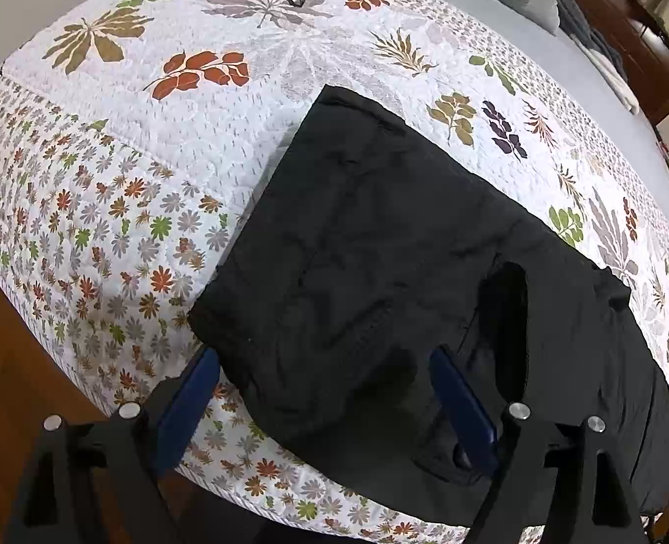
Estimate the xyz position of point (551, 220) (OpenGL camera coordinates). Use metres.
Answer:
(0.240, 0.056, -0.271)

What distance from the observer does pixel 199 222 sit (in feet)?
0.526

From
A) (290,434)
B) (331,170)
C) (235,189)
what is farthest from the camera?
(235,189)

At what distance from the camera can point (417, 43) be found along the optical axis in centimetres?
31.2

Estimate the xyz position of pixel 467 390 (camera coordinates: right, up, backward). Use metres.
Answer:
(0.044, -0.039, -0.088)

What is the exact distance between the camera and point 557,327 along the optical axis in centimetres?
15.6

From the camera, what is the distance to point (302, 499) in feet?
0.483

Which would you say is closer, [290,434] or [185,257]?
[290,434]

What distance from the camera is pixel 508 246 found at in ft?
0.524

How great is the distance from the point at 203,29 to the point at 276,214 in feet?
0.834

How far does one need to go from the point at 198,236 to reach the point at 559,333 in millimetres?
232

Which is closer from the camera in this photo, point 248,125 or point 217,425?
point 217,425

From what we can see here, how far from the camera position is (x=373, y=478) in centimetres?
12.2

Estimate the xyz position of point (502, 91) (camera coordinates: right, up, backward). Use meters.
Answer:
(0.250, 0.265, -0.339)

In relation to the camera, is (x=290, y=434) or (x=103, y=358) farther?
(x=103, y=358)

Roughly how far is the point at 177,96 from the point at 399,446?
10.38 inches

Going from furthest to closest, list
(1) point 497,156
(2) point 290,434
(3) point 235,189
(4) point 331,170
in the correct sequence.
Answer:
(1) point 497,156 > (3) point 235,189 > (4) point 331,170 > (2) point 290,434

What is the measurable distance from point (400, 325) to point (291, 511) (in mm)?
138

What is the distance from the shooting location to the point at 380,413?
4.97 inches

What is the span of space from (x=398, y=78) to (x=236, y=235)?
242 millimetres

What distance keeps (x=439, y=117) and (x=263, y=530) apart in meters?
0.379

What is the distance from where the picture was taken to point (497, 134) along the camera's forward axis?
0.287m

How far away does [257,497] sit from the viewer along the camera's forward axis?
0.483ft
